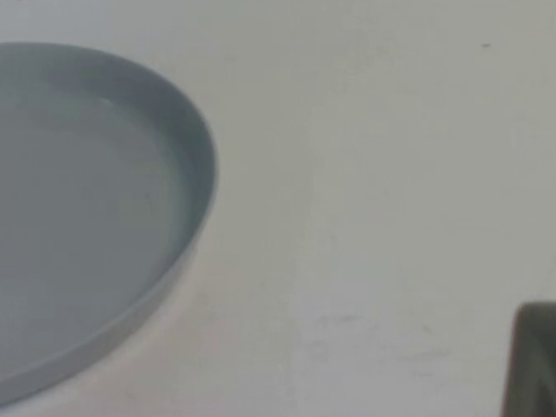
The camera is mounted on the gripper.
In this picture, how far from the camera is the point at (174, 314)?
A. 0.154 m B. 0.671 m C. 0.321 m
C. 0.321 m

From where this photo was taken, how far away is the point at (232, 284)?
A. 0.219 m B. 0.494 m C. 0.146 m D. 0.329 m
D. 0.329 m

Depth reading at the point at (373, 274)?
A. 0.330 m B. 0.661 m C. 0.934 m D. 0.467 m
A. 0.330 m

What's the distance between the point at (276, 127) and the point at (373, 274)?
A. 0.174 m B. 0.023 m C. 0.045 m D. 0.088 m
D. 0.088 m

